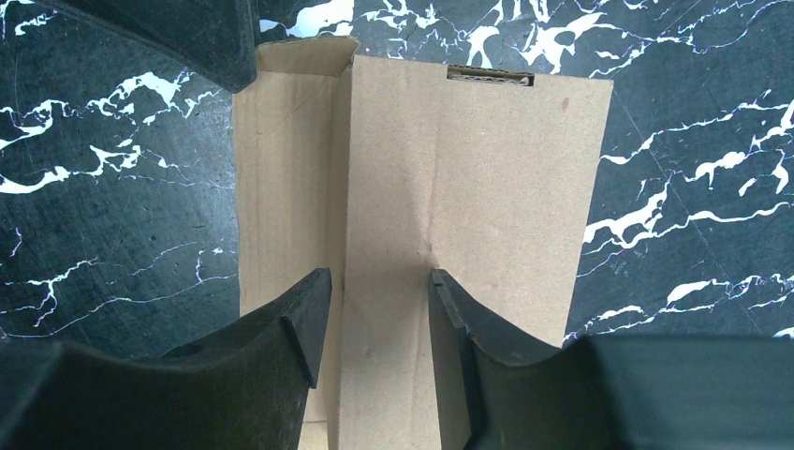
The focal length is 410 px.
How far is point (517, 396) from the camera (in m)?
0.048
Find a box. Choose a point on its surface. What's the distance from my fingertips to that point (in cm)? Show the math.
Where the fingertips would meet: pixel (376, 277), depth ≈ 14.9 cm
Box: pixel (418, 164), depth ≈ 13.9 cm
Forward = object depth - fingertip depth = 13.9 - 14.9 = -1.0 cm
Right of the fingertips ≈ 1.5 cm
Down from the fingertips ≈ -4.0 cm
Total distance = sqrt(forward^2 + right^2 + down^2) = sqrt((-1.0)^2 + 1.5^2 + (-4.0)^2) = 4.4 cm
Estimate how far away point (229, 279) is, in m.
0.192
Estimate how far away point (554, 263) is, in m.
0.153
